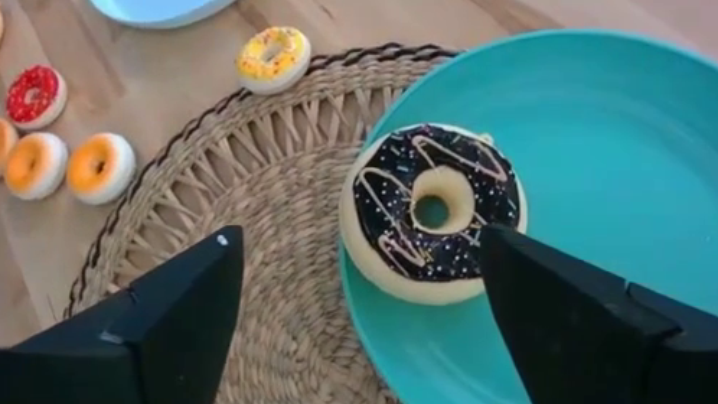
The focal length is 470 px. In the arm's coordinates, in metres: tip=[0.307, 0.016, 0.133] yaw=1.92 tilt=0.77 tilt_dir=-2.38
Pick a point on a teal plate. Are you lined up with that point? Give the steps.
Teal plate: at (648, 173)
Spot straight below the gripper: (434, 288)
Offset right in the image ≈ 0.098 m
Offset up in the image ≈ 0.055 m
Image right, in the arm's axes = (cos(yaw), sin(yaw)) = (cos(1.92), sin(1.92)) = (-0.342, 0.940)
Image up, in the arm's axes = (-sin(yaw), cos(yaw)) = (-0.940, -0.342)
Move = offset right × image right + offset up × image up = 0.098 × (-0.342, 0.940) + 0.055 × (-0.940, -0.342) = (-0.085, 0.073) m
Target = tip + move = (0.307, 0.016) + (-0.085, 0.073) = (0.222, 0.089) m
Length of the move = √((-0.085)² + 0.073²) = 0.112 m
Lined up (within 0.02 m)? 0.112 ≥ 0.02, so no
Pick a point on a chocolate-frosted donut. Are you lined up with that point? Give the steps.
Chocolate-frosted donut: at (434, 209)
Spot straight below the gripper: (434, 288)
Offset right in the image ≈ 0.001 m
Offset up in the image ≈ 0.037 m
Image right, in the arm's axes = (cos(yaw), sin(yaw)) = (cos(1.92), sin(1.92)) = (-0.342, 0.940)
Image up, in the arm's axes = (-sin(yaw), cos(yaw)) = (-0.940, -0.342)
Move = offset right × image right + offset up × image up = 0.001 × (-0.342, 0.940) + 0.037 × (-0.940, -0.342) = (-0.035, -0.012) m
Target = tip + move = (0.307, 0.016) + (-0.035, -0.012) = (0.272, 0.004) m
Length of the move = √((-0.035)² + (-0.012)²) = 0.037 m
Lined up (within 0.02 m)? 0.037 ≥ 0.02, so no
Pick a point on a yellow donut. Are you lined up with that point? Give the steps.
Yellow donut: at (273, 56)
Spot straight below the gripper: (434, 288)
Offset right in the image ≈ -0.090 m
Offset up in the image ≈ 0.141 m
Image right, in the arm's axes = (cos(yaw), sin(yaw)) = (cos(1.92), sin(1.92)) = (-0.342, 0.940)
Image up, in the arm's axes = (-sin(yaw), cos(yaw)) = (-0.940, -0.342)
Move = offset right × image right + offset up × image up = -0.090 × (-0.342, 0.940) + 0.141 × (-0.940, -0.342) = (-0.102, -0.133) m
Target = tip + move = (0.307, 0.016) + (-0.102, -0.133) = (0.205, -0.117) m
Length of the move = √((-0.102)² + (-0.133)²) = 0.168 m
Lined up (within 0.02 m)? 0.168 ≥ 0.02, so no
